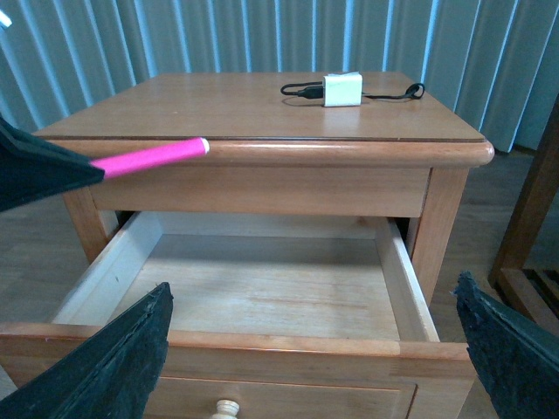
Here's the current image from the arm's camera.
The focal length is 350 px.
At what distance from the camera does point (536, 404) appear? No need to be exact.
7 cm
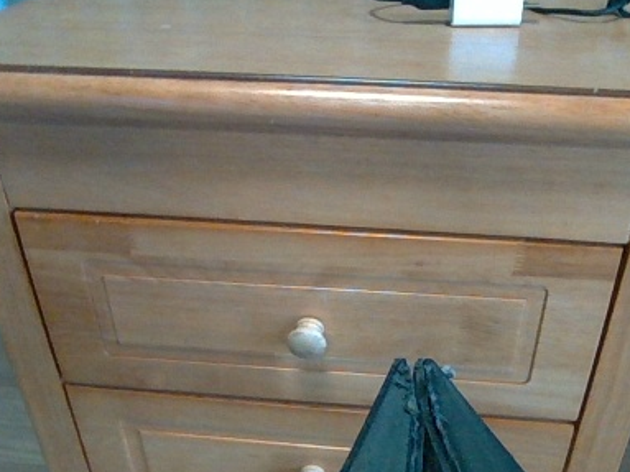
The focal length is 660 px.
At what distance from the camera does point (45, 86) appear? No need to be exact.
36 cm
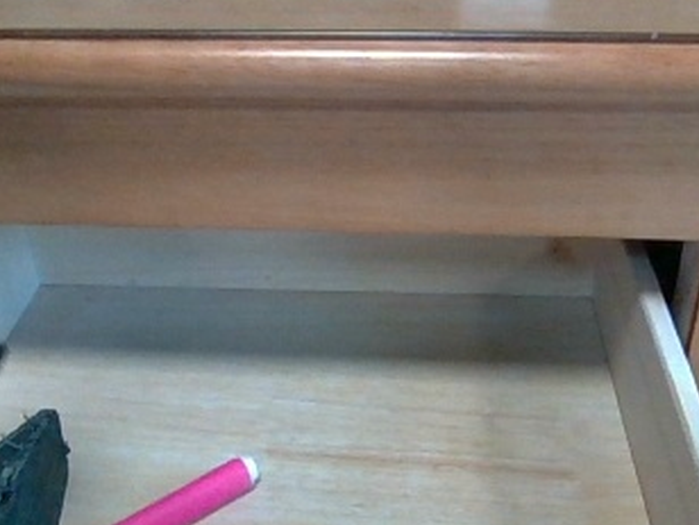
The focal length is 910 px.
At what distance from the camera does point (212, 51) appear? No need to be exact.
35 cm
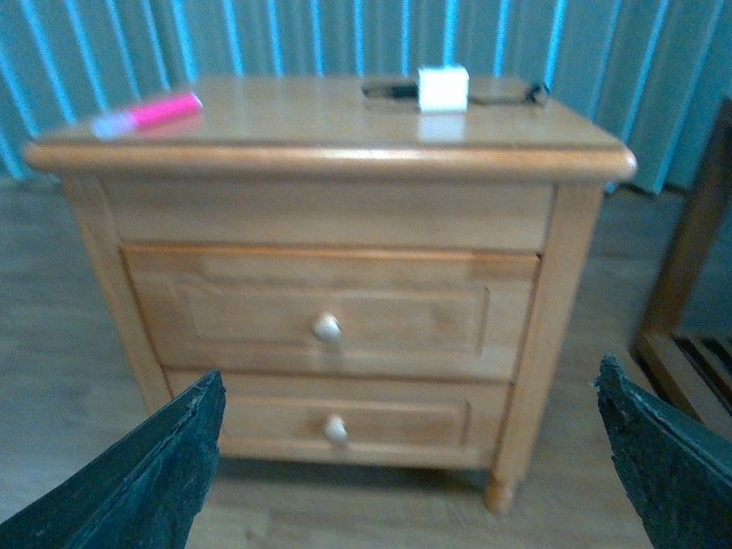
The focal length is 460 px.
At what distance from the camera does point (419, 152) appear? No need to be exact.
35 cm
